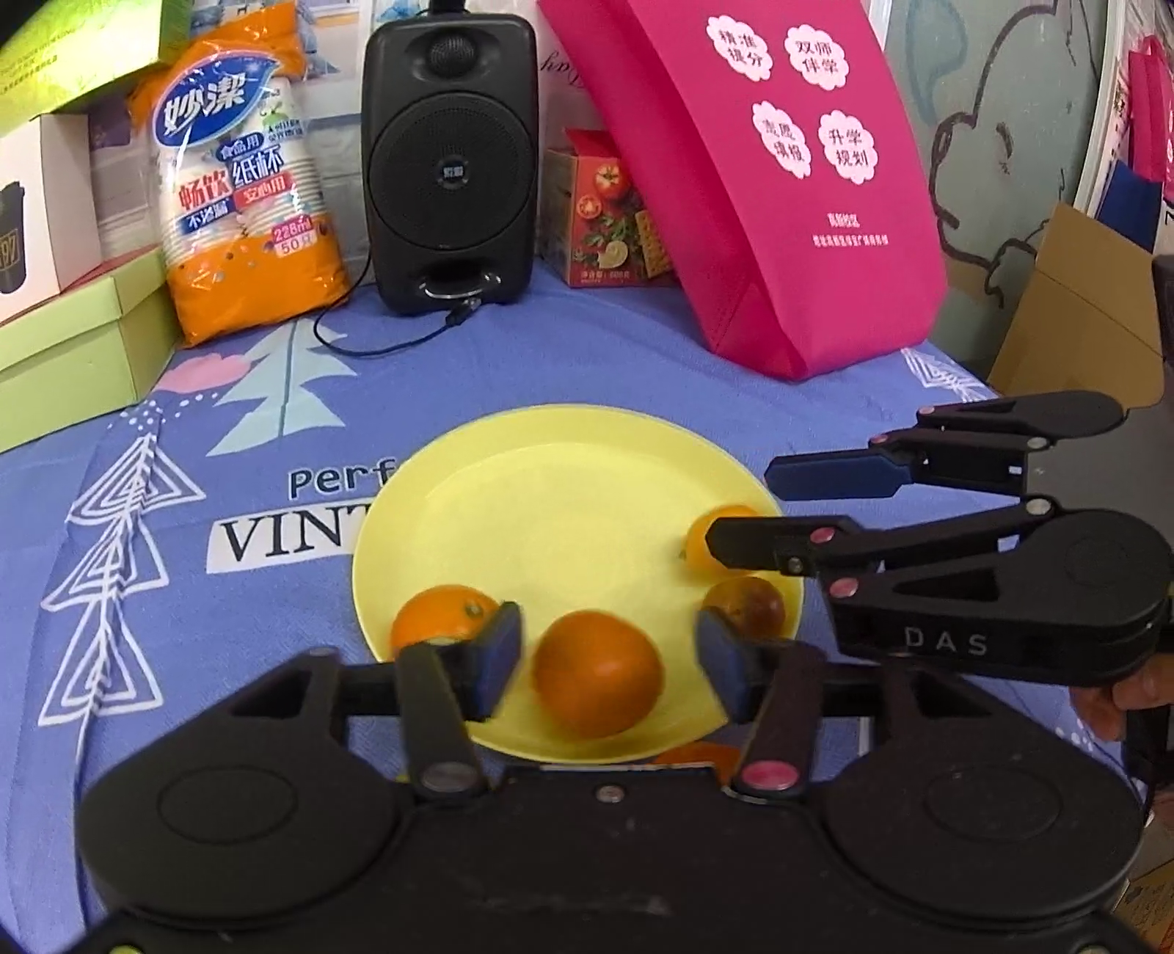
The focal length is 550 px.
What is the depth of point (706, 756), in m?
0.154
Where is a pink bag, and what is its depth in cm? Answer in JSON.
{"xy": [756, 120], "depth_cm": 34.1}
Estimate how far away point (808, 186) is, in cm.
36.9
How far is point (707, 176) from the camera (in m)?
0.317
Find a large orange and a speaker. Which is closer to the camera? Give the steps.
Large orange: pixel (596, 671), depth ≈ 15.5 cm
Speaker: pixel (450, 84), depth ≈ 28.5 cm
Compare the depths: 15.5 < 28.5
Answer: large orange
